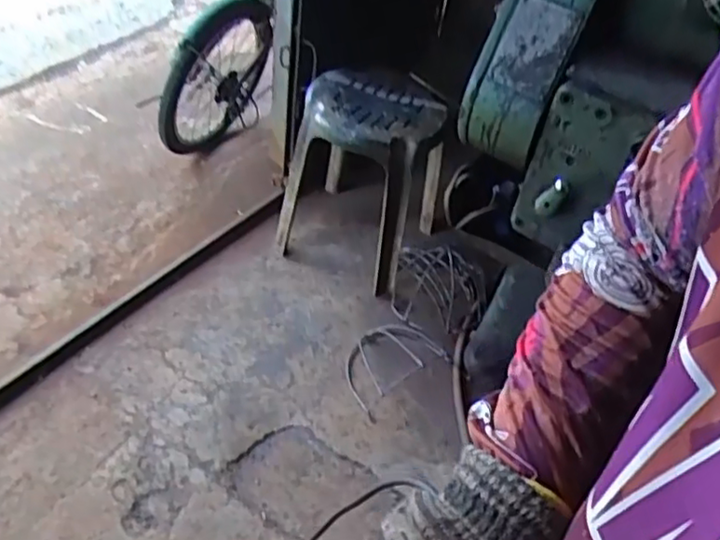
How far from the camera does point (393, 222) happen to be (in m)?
1.588

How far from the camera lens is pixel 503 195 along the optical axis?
141.8 cm

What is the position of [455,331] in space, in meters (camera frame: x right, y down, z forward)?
(0.233, 0.152, 1.599)

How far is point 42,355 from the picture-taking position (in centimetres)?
143.8

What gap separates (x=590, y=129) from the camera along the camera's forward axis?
3.287ft

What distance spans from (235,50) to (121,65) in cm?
53.6

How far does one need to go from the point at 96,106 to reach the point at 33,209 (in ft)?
2.640

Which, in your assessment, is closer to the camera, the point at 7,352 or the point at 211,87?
the point at 7,352

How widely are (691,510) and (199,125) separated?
6.259 feet

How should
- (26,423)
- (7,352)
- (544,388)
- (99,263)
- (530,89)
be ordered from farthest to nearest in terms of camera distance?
1. (99,263)
2. (7,352)
3. (26,423)
4. (530,89)
5. (544,388)

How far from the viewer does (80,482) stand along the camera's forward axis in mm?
1281

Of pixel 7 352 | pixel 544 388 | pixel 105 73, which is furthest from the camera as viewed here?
pixel 105 73

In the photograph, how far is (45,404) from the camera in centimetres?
136.9

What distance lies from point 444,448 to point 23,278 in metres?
1.101

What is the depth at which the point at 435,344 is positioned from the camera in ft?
4.979

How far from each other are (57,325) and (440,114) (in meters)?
1.000

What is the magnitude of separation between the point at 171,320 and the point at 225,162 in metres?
0.566

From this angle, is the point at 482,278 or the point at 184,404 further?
the point at 482,278

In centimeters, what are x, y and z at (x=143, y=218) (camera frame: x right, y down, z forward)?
(-56.2, -13.5, 173.5)

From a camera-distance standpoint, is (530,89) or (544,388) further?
(530,89)

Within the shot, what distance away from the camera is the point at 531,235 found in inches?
45.79

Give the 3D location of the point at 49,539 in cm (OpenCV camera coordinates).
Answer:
(-55.6, 48.4, 120.3)

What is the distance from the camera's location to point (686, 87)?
0.992 m
